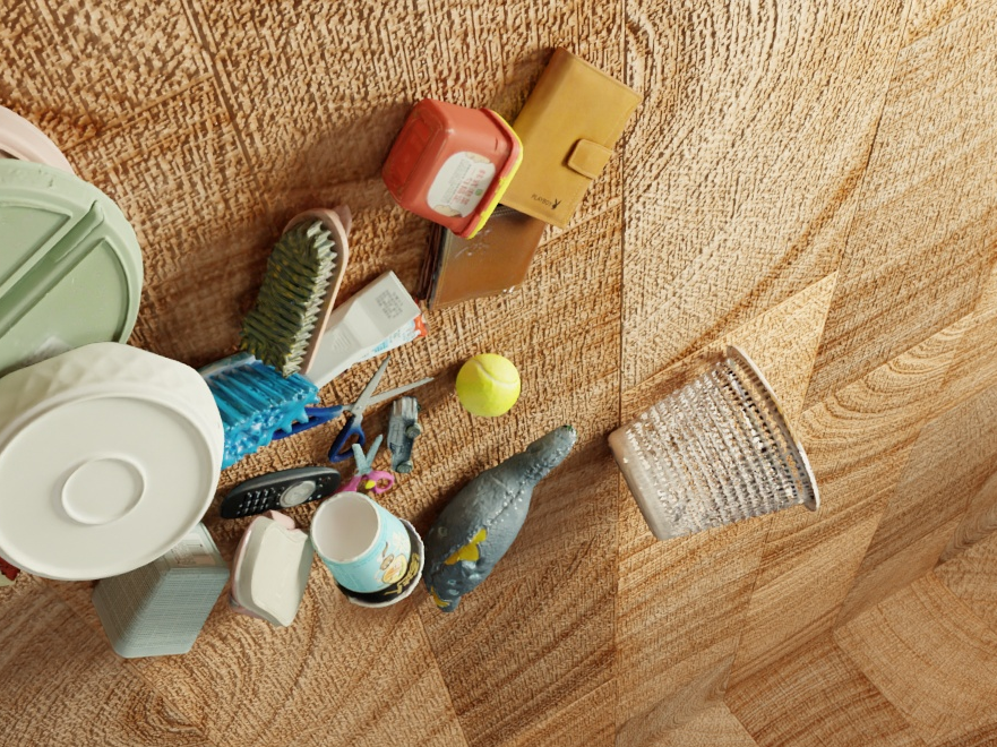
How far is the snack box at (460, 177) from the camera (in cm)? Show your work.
Edges: (484, 108), (428, 220)
Physical span ≈ 9.8 cm
Span in pixels = sqrt((484 - 428)^2 + (220 - 108)^2) = 125 px
Focal length ≈ 1040 px
Distance from the camera = focal length * physical span / span in pixels = 1040 * 9.8 / 125 = 81.5 cm
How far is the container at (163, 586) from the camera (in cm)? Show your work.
Edges: (106, 635), (228, 566)
Physical span ≈ 13.8 cm
Span in pixels = sqrt((228 - 106)^2 + (635 - 566)^2) = 140 px
Distance from the camera = focal length * physical span / span in pixels = 1040 * 13.8 / 140 = 102.5 cm
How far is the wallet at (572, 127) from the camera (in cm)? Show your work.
Edges: (602, 71), (519, 212)
Physical span ≈ 13.7 cm
Span in pixels = sqrt((602 - 519)^2 + (212 - 71)^2) = 164 px
Distance from the camera = focal length * physical span / span in pixels = 1040 * 13.7 / 164 = 86.9 cm
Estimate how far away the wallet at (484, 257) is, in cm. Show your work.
Edges: (423, 282), (540, 236)
Physical span ≈ 11.3 cm
Span in pixels = sqrt((540 - 423)^2 + (282 - 236)^2) = 126 px
Distance from the camera = focal length * physical span / span in pixels = 1040 * 11.3 / 126 = 93.3 cm
